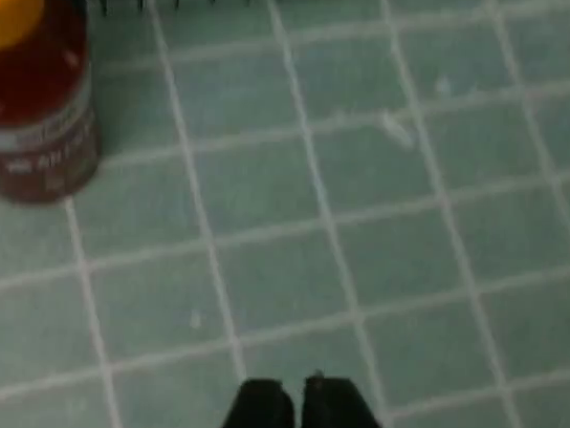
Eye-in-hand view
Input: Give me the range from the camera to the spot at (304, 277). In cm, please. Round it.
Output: Maybe 35 centimetres.
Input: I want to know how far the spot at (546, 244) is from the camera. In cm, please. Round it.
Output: 37 centimetres or so.
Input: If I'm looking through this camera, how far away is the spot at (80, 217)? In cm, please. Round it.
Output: I'd say 35 centimetres.
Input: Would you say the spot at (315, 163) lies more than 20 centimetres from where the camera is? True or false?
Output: True.
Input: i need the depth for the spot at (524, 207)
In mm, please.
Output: Close to 375 millimetres.
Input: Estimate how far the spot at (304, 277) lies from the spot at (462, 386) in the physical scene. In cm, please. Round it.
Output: Just about 7 centimetres.
